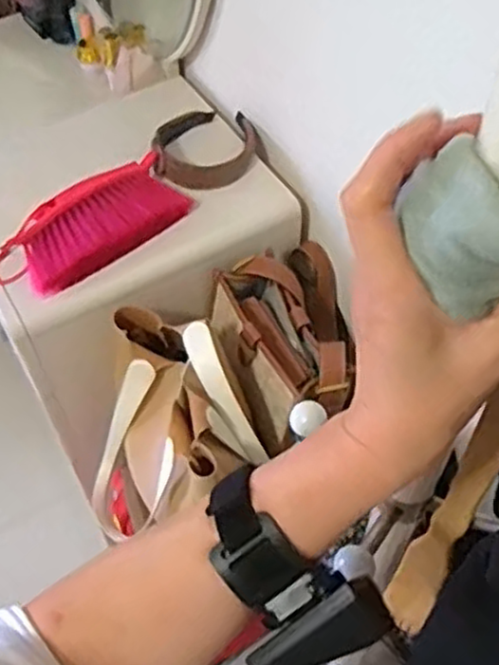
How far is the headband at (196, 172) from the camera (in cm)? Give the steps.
Edges: (151, 144), (260, 144)
Actual size ≈ 14.8 cm
Apparent size = 260 - 151 = 109 px
Focal length ≈ 730 px
Depth = focal length * actual size / apparent size = 730 * 14.8 / 109 = 99.1 cm
